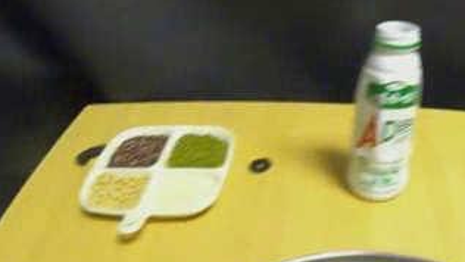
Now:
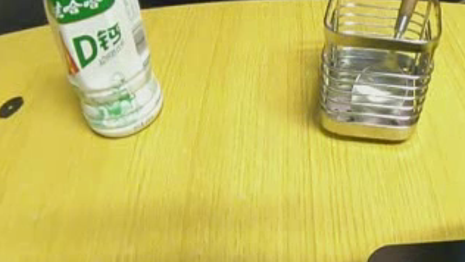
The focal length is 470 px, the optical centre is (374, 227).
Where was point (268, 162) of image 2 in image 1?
out of view
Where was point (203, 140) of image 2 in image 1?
[441, 209]
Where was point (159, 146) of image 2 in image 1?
[412, 211]
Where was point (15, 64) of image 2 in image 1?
[247, 130]
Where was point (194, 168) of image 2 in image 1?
[442, 226]
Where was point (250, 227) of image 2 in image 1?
out of view
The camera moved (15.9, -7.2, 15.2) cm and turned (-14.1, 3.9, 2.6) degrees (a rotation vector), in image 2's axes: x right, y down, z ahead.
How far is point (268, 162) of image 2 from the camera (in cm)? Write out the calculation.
In image 1: out of view, so can't triangulate
Depth by eye ≈ 31.7 cm
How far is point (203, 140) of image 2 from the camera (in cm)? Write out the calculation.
In image 1: (441, 209)
Lens distortion: too large to triangulate
Depth by eye ≈ 32.4 cm
